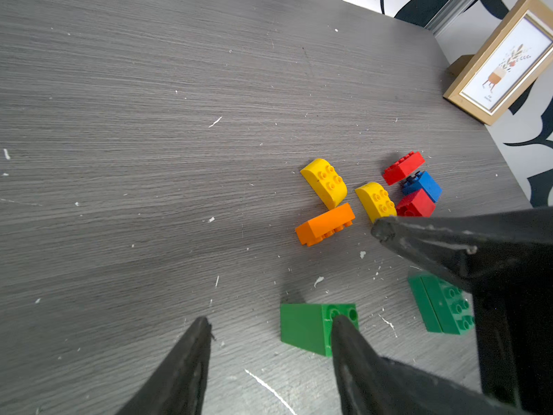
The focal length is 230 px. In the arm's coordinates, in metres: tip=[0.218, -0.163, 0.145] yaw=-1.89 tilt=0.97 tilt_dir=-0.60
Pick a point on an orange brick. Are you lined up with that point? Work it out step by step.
Orange brick: at (320, 228)
Spot straight below the gripper: (212, 324)
Gap right in the image ≈ 0.100 m
Gap up in the image ≈ 0.084 m
Image right, in the arm's axes = (cos(yaw), sin(yaw)) = (cos(-1.89), sin(-1.89)) = (-0.314, -0.949)
Image up, in the arm's axes = (-sin(yaw), cos(yaw)) = (0.949, -0.314)
Move = gap right * image right + gap up * image up = 0.100 * (-0.314, -0.949) + 0.084 * (0.949, -0.314) = (0.048, -0.121) m
New position = tip + move = (0.218, -0.163) + (0.048, -0.121) = (0.266, -0.284) m
Length of the move = sqrt(0.048^2 + (-0.121)^2) = 0.130 m
Lined up (within 0.02 m)? 0.130 >= 0.02, so no
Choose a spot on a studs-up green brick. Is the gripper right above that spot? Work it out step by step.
Studs-up green brick: at (306, 320)
Spot straight below the gripper: (212, 324)
Gap right in the image ≈ 0.065 m
Gap up in the image ≈ 0.002 m
Image right, in the arm's axes = (cos(yaw), sin(yaw)) = (cos(-1.89), sin(-1.89)) = (-0.314, -0.949)
Image up, in the arm's axes = (-sin(yaw), cos(yaw)) = (0.949, -0.314)
Move = gap right * image right + gap up * image up = 0.065 * (-0.314, -0.949) + 0.002 * (0.949, -0.314) = (-0.019, -0.062) m
New position = tip + move = (0.218, -0.163) + (-0.019, -0.062) = (0.199, -0.225) m
Length of the move = sqrt((-0.019)^2 + (-0.062)^2) = 0.065 m
Lined up (within 0.02 m)? 0.065 >= 0.02, so no
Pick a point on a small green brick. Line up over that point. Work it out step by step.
Small green brick: at (451, 307)
Spot straight below the gripper: (212, 324)
Gap right in the image ≈ 0.259 m
Gap up in the image ≈ 0.013 m
Image right, in the arm's axes = (cos(yaw), sin(yaw)) = (cos(-1.89), sin(-1.89)) = (-0.314, -0.949)
Image up, in the arm's axes = (-sin(yaw), cos(yaw)) = (0.949, -0.314)
Move = gap right * image right + gap up * image up = 0.259 * (-0.314, -0.949) + 0.013 * (0.949, -0.314) = (-0.069, -0.250) m
New position = tip + move = (0.218, -0.163) + (-0.069, -0.250) = (0.149, -0.413) m
Length of the move = sqrt((-0.069)^2 + (-0.250)^2) = 0.259 m
Lined up to begin with (within 0.02 m)? 0.259 >= 0.02, so no
